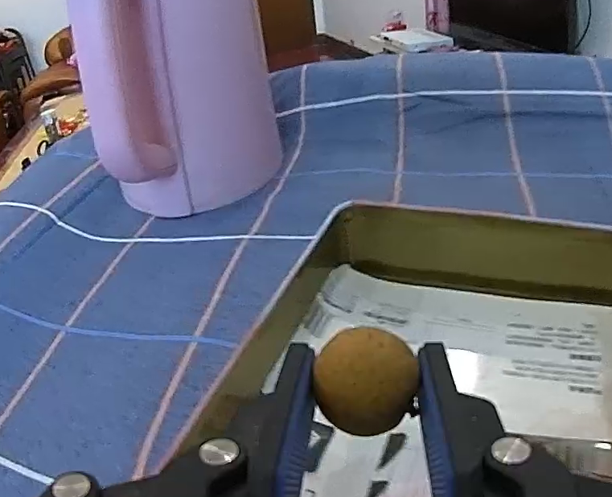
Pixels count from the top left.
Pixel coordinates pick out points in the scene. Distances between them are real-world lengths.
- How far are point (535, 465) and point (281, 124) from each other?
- About 39.9 cm, straight-line.
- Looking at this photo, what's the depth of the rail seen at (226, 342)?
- I can't tell, because I don't see any rail.
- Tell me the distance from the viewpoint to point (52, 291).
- 28.3 cm.
